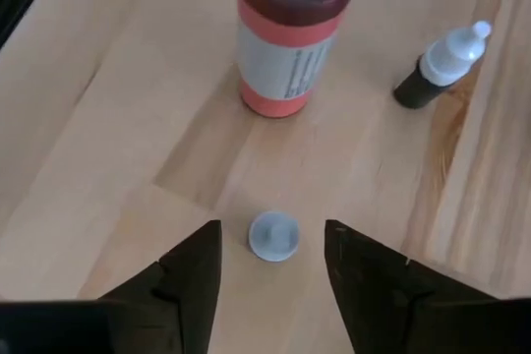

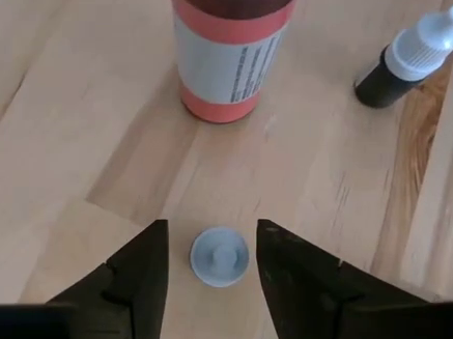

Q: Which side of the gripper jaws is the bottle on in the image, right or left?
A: right
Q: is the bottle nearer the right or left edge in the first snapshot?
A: right
